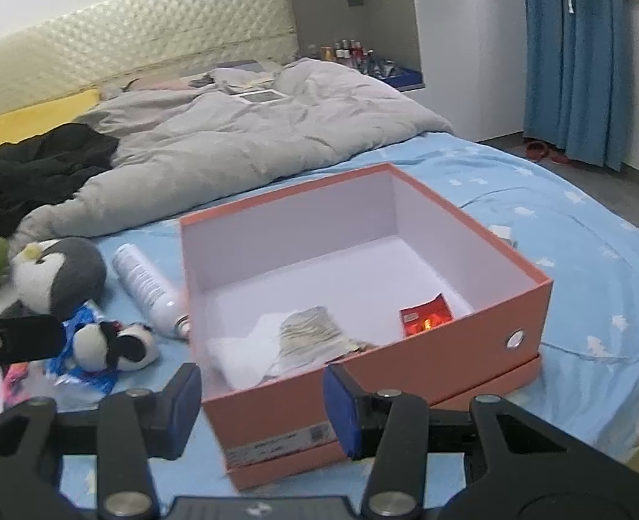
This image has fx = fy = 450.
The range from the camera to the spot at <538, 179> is 79 centimetres.
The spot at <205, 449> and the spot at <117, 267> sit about 36 centimetres from each other.
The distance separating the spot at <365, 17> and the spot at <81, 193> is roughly 187 centimetres.
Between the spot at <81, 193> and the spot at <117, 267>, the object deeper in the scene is the spot at <81, 193>.
